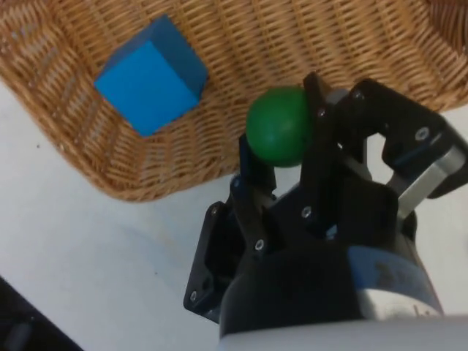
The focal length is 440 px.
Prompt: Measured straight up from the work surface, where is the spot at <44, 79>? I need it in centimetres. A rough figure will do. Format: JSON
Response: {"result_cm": 5}

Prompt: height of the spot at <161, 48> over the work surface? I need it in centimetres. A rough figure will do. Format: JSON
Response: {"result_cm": 6}

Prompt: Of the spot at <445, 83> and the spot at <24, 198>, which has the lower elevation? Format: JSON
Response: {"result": "spot at <24, 198>"}

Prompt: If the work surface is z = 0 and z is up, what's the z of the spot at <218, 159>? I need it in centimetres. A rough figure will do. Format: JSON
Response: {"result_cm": 5}

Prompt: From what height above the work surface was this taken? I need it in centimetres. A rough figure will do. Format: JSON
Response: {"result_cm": 32}

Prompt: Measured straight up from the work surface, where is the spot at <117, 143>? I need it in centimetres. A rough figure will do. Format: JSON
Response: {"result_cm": 3}

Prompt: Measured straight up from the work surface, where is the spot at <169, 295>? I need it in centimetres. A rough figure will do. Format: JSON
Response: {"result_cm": 0}

